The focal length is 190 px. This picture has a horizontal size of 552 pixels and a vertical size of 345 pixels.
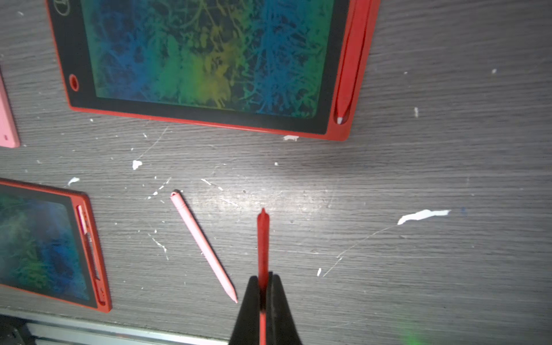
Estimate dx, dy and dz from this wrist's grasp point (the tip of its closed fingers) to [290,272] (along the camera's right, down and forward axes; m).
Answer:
(0.018, 0.034, 0.081)

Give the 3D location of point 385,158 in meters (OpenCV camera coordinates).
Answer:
(0.080, -0.009, 0.134)

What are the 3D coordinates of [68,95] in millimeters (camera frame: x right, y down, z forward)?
(-163, -59, 156)

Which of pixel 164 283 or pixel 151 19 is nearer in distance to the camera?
pixel 151 19

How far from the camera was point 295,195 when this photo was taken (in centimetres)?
15.3

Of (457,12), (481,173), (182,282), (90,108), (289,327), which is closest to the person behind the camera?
(289,327)

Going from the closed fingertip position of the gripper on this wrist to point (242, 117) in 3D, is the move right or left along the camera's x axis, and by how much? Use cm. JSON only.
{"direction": "left", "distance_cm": 2.0}

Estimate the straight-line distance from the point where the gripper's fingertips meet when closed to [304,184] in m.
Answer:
0.074

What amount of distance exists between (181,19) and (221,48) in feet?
0.103

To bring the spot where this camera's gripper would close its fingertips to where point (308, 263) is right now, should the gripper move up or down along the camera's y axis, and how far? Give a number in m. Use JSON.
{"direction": "down", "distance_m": 0.024}

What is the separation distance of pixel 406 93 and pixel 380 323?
184 mm

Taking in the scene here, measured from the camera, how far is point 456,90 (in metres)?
0.116

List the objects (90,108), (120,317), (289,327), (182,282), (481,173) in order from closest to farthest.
(289,327) < (481,173) < (90,108) < (182,282) < (120,317)

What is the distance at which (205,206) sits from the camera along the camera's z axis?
170 millimetres

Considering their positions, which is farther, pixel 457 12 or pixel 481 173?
pixel 481 173

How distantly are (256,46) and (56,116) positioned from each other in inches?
7.29

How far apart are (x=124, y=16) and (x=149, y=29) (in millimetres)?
19

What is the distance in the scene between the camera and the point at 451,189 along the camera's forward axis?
5.24 inches

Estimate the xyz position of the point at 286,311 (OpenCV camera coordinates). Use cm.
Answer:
(0.6, 4.7, 7.0)

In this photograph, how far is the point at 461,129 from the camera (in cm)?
12.2

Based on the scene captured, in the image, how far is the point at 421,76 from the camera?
0.117m

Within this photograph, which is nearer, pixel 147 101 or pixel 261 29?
pixel 261 29

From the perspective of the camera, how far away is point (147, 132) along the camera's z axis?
15.8cm

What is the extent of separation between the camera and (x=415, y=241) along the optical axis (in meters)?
0.148

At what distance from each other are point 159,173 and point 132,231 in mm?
73

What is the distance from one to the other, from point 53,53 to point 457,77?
11.27 inches

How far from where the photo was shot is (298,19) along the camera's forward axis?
0.116 meters
